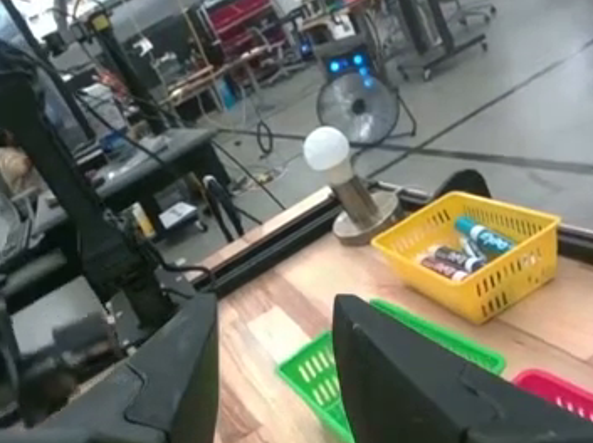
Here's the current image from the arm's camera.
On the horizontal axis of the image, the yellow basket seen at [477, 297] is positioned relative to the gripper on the right.
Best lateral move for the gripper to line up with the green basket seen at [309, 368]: right.
